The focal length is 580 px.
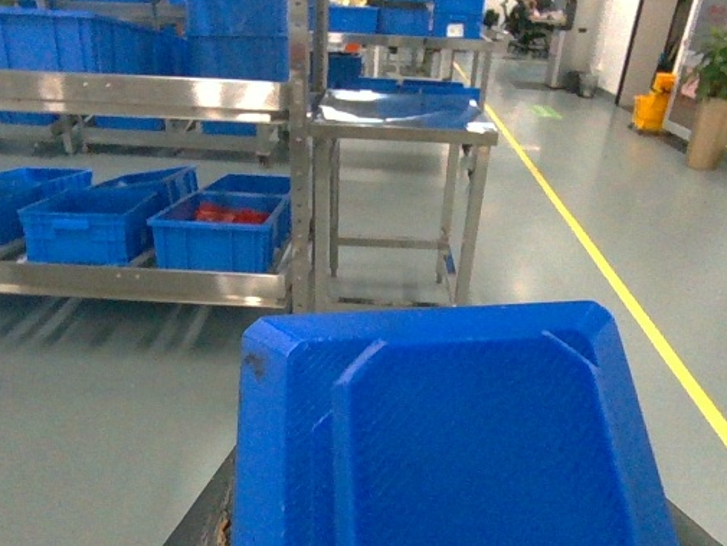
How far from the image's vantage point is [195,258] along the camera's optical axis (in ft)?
5.67

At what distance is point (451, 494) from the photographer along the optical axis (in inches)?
2.45

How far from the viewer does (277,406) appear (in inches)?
2.55

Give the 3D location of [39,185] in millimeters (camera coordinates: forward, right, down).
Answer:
(2166, -1199, -324)

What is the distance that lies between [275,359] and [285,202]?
76.83 inches

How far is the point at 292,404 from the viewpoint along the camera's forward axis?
0.06 m

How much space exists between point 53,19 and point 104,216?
0.53m

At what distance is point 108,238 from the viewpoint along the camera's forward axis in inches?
69.68

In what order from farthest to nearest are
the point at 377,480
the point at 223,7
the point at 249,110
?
the point at 223,7
the point at 249,110
the point at 377,480

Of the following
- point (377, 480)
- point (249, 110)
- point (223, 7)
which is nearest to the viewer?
point (377, 480)

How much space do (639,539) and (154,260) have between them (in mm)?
1921

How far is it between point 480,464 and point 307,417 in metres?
0.02

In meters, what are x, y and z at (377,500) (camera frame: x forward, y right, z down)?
(0.061, 0.002, 0.024)

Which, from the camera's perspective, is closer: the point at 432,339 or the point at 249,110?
the point at 432,339

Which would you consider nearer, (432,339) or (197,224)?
(432,339)

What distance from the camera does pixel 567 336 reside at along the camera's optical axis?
2.64 inches

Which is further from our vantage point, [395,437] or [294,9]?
[294,9]

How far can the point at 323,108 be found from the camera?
1.89 m

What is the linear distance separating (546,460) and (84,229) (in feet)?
6.24

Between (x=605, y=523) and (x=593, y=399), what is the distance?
13 millimetres

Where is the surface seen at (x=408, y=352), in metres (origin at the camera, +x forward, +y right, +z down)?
(0.064, 0.005, 0.009)

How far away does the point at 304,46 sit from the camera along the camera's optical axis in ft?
5.12

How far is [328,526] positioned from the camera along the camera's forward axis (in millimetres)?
60
